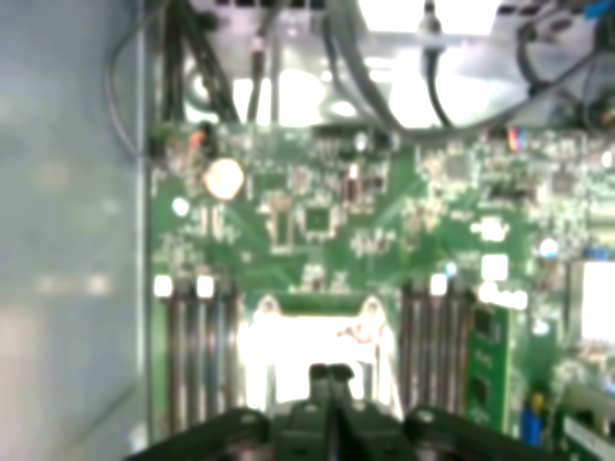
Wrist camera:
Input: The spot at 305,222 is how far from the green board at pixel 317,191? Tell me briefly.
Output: 1.7 cm or so.
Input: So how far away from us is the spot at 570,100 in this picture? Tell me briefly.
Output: About 20.0 cm.
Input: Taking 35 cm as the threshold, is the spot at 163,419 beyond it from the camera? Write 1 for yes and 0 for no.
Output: 0
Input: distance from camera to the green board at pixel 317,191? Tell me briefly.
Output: 20.2 cm or so.
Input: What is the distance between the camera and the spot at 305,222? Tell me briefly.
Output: The spot at 305,222 sits about 20.2 cm away.
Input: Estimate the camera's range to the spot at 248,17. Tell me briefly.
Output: Maybe 21.0 cm.
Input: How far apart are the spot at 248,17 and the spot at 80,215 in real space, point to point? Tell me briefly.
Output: Around 14.3 cm.
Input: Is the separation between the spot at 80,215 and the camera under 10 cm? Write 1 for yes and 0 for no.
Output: 0
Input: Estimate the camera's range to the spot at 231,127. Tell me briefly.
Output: It's 20.0 cm away.
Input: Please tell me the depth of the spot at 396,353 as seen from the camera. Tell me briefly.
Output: It's 20.4 cm away.
